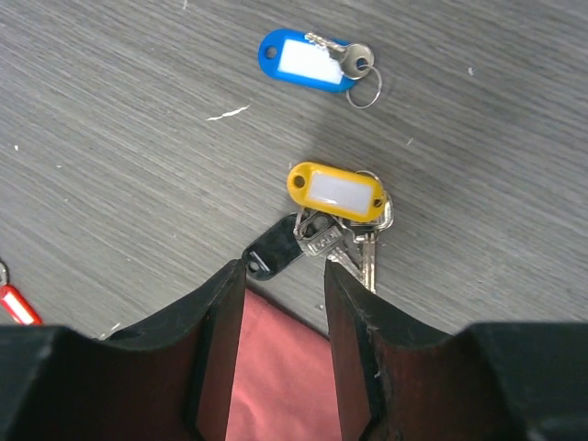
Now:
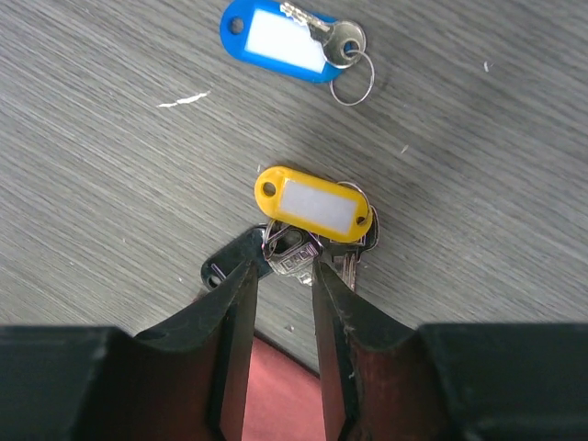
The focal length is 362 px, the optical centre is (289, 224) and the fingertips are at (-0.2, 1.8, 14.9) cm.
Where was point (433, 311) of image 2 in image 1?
[444, 282]
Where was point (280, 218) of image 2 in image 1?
[309, 205]
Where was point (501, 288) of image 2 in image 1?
[501, 256]
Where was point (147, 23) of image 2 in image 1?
[200, 55]
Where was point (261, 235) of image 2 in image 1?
[293, 222]
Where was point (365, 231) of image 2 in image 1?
[381, 212]
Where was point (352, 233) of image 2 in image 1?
[370, 214]
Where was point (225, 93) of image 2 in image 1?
[262, 105]
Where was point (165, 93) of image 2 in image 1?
[213, 108]
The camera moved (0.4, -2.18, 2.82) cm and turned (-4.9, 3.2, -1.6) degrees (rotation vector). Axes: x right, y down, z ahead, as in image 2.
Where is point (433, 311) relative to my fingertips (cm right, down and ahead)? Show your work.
In image 1: (444, 282)
Lens distortion: small
Corrected for the turn = (444, 282) rotated by (4.9, -3.2, 1.6) degrees = (418, 254)
Shift in y = 254 - 311 = -57 px
Pixels from centre = 254 - 224 = 30 px
Depth = (focal length × move down - pixels from centre × move ahead) / shift = (362 × (-2.18) - 30 × 2.82) / (-57) = (-789.16 - 84.6) / (-57) = -873.76 / (-57) = 15.3 cm
Right of the camera = (x - centre x) × depth / focal length = (433 - 289) × 15.3 / 362 = 6.1 cm
Down from the camera = (y - centre y) × depth / focal length = (311 - 224) × 15.3 / 362 = 3.7 cm
From the fingertips = (right, down, depth) - fingertips = (6.1, 3.7, 15.3) - (-0.2, 1.8, 14.9) = (6.3, 1.9, 0.4) cm
Is that point where the fingertips would close? no
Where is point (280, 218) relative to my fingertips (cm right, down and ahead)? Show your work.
In image 1: (309, 205)
Lens distortion: small
Corrected for the turn = (309, 205) rotated by (4.9, -3.2, 1.6) degrees = (290, 174)
Shift in y = 174 - 218 = -44 px
Pixels from centre = 174 - 224 = -50 px
Depth = (focal length × move down - pixels from centre × move ahead) / shift = (362 × (-2.18) - (-50) × 2.82) / (-44) = (-789.16 - (-141)) / (-44) = -648.16 / (-44) = 14.7 cm
Right of the camera = (x - centre x) × depth / focal length = (280 - 289) × 14.7 / 362 = -0.4 cm
Down from the camera = (y - centre y) × depth / focal length = (218 - 224) × 14.7 / 362 = -0.2 cm
From the fingertips = (right, down, depth) - fingertips = (-0.4, -0.2, 14.7) - (-0.2, 1.8, 14.9) = (-0.2, -2.0, -0.2) cm
Is that point where the fingertips would close? maybe
